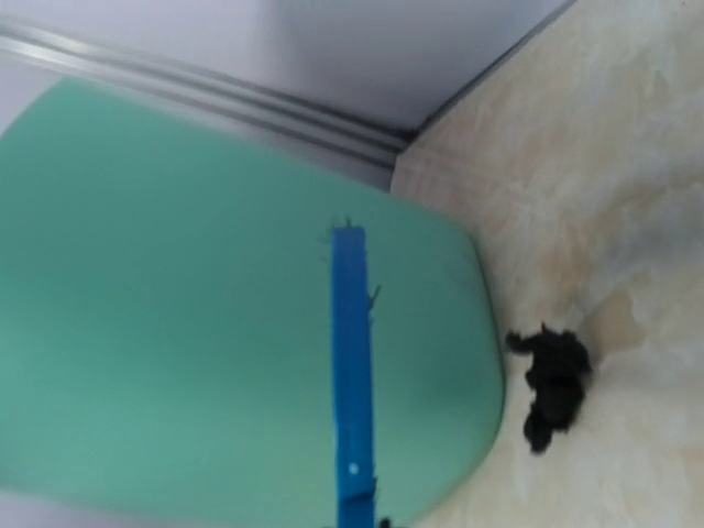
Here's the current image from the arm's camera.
less depth (the spot at (465,198) vs the spot at (550,108)) = The spot at (550,108).
d(the spot at (157,309), the spot at (300,477)) = 10.2 centimeters.
camera range to the spot at (442,277) = 29.1 centimeters.
closer one (the spot at (300,477), the spot at (157,309)) = The spot at (157,309).
the spot at (395,138) observed depth = 58.8 centimeters.
the spot at (386,117) distance from lens = 57.1 centimeters.
